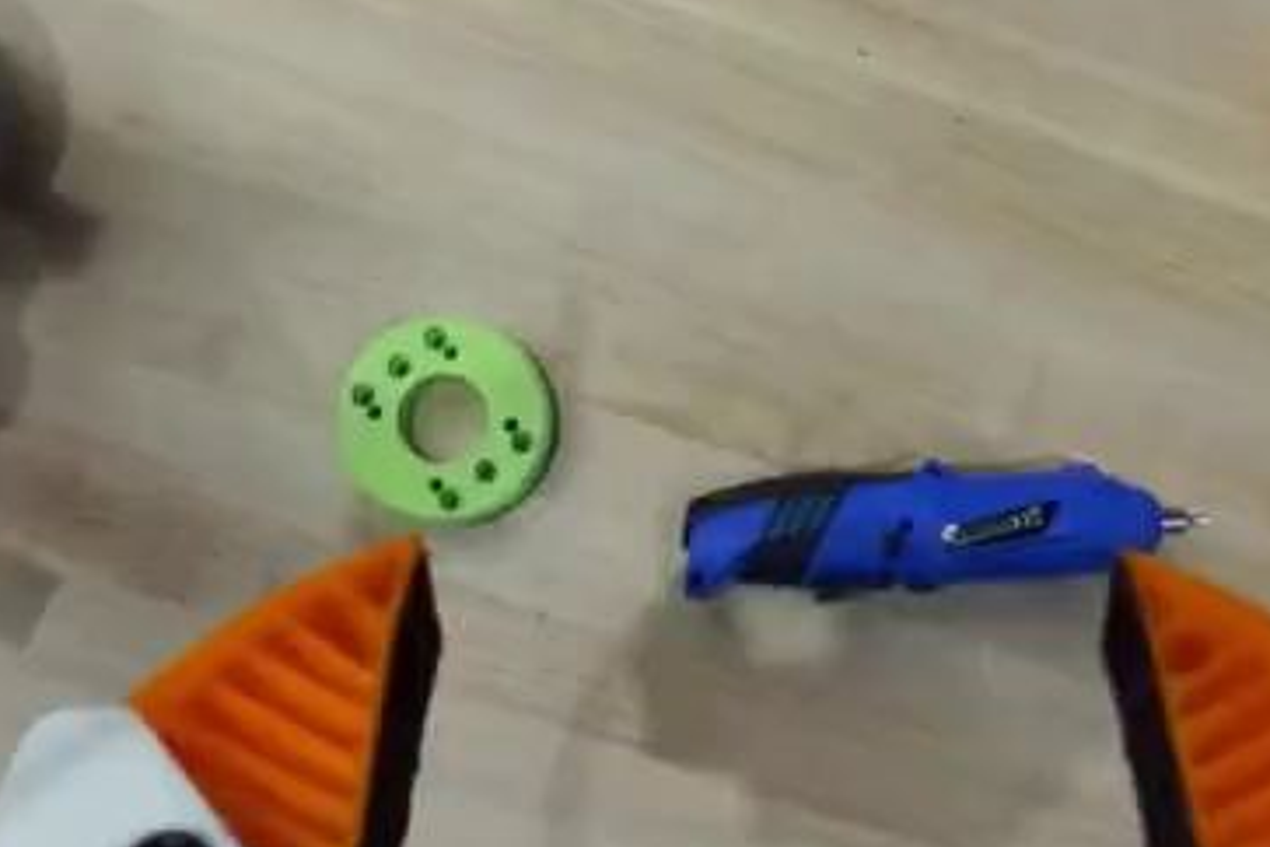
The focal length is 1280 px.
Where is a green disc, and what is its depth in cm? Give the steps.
Location: (446, 491)
Edge pixels: (341, 421), (554, 421)
Span in pixels = 554 - 341 = 213 px
Real span ~ 8.8 cm
Distance from the camera = focal length * real span / span in pixels = 1280 * 8.8 / 213 = 52.9 cm
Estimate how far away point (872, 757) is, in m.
0.557
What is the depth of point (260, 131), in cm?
55.8
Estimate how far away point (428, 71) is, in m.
0.565
